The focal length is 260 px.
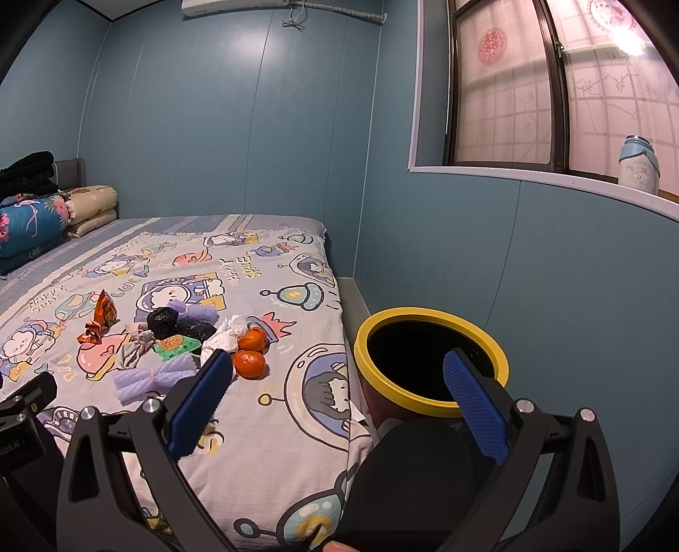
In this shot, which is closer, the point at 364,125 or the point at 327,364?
the point at 327,364

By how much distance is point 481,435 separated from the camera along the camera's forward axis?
0.231ft

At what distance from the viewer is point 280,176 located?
173.7 centimetres

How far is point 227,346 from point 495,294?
1.909ft

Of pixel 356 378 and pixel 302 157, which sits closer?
pixel 356 378

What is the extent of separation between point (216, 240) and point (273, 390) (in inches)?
36.01

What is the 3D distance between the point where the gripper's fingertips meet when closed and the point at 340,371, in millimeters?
327

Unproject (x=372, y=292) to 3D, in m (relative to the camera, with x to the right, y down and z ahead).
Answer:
(0.202, 0.100, 1.560)

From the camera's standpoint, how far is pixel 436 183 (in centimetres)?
83.0

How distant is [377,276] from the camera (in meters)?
1.471

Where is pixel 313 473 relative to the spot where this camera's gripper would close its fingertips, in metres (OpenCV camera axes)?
(-0.031, 0.196, 0.112)

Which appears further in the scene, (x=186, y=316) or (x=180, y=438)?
(x=186, y=316)

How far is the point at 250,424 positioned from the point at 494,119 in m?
1.102

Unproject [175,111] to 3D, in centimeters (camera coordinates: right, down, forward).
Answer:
(-125.0, -125.6, 140.0)

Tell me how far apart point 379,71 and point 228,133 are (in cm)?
119.0

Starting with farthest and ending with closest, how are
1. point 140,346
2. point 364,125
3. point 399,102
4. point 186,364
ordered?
point 364,125 → point 399,102 → point 140,346 → point 186,364

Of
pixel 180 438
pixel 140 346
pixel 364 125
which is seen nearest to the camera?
pixel 180 438

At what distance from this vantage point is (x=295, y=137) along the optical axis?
1.646 meters

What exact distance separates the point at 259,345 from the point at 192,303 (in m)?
0.276

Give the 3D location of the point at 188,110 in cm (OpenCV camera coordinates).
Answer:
(-112.7, -124.1, 142.3)

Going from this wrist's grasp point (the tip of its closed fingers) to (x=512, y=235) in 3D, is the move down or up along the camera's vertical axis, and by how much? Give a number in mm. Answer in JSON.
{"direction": "up", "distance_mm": 126}

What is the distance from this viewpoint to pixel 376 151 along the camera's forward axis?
1.568 metres

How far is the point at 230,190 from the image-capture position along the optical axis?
172.0cm

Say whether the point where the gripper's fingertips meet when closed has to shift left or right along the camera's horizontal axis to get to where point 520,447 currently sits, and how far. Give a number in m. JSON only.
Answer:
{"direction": "right", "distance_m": 0.049}

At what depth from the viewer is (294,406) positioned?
0.340 metres

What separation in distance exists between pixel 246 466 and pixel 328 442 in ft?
0.364

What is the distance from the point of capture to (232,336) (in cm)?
43.8
